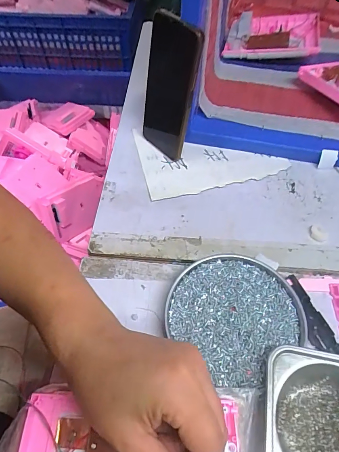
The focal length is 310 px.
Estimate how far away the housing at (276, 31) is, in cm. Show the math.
Edges: (227, 35), (319, 35)
True size ≈ 16.7 cm
Size in pixels = 319 - 227 = 92 px
Depth = focal length * true size / size in pixels = 310 * 16.7 / 92 = 56.3 cm
